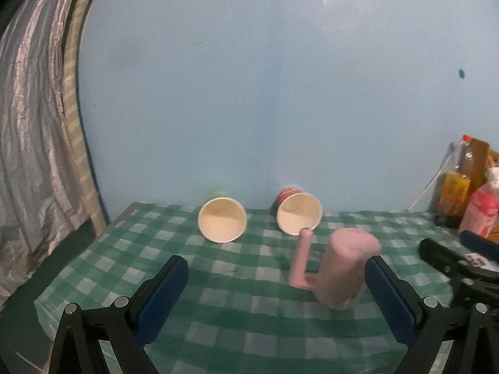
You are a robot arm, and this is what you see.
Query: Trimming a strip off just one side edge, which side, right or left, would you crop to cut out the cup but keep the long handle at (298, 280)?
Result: Left
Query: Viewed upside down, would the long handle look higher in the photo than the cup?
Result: Yes
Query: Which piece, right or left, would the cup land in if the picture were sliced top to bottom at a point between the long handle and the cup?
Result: Left
